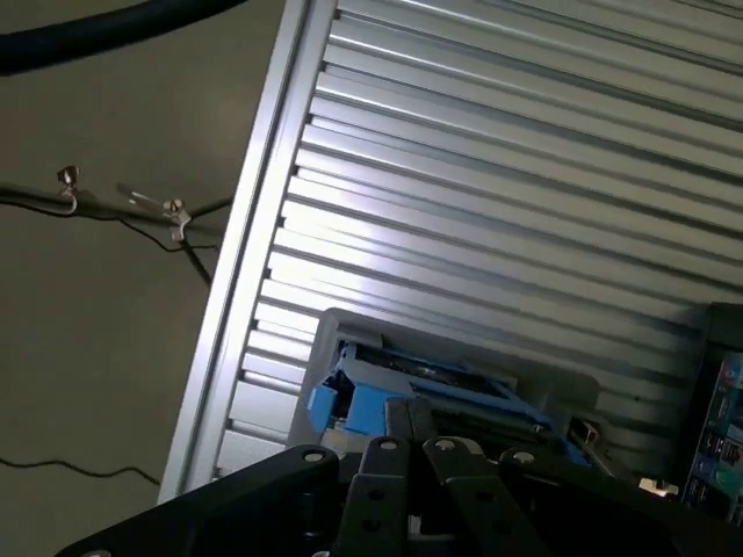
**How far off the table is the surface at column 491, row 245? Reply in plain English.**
Its height is 0.0 cm.

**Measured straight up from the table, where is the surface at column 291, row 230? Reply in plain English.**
Its height is 0.0 cm.

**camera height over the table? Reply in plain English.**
It's 34.7 cm up.

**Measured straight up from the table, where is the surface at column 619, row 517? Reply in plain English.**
It's 26.3 cm up.

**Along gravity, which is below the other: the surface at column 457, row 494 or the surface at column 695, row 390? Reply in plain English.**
The surface at column 695, row 390 is lower.

